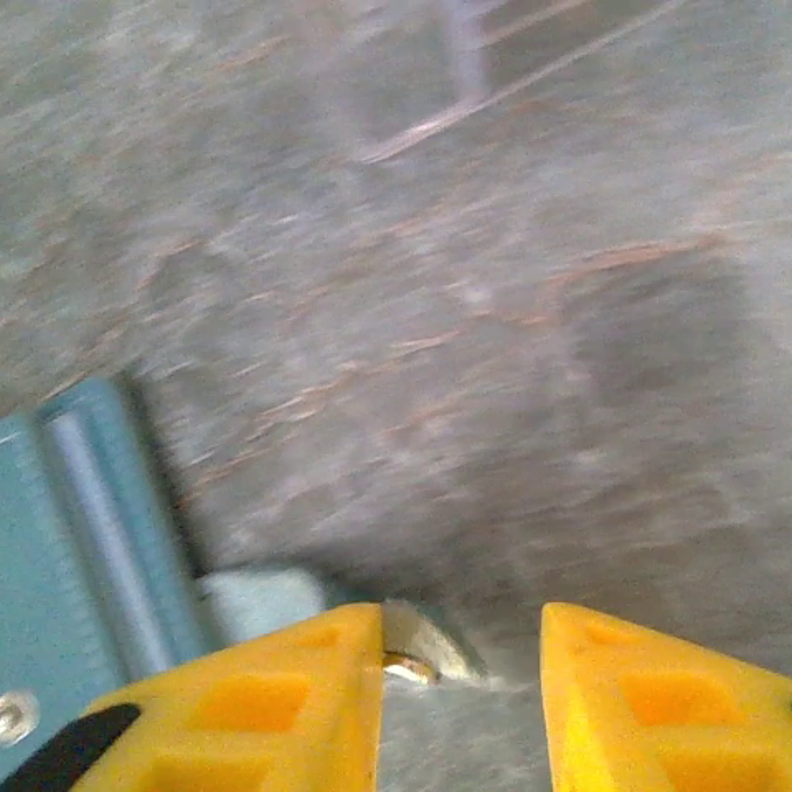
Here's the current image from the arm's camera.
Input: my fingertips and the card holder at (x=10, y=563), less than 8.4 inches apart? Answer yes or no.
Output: Yes.
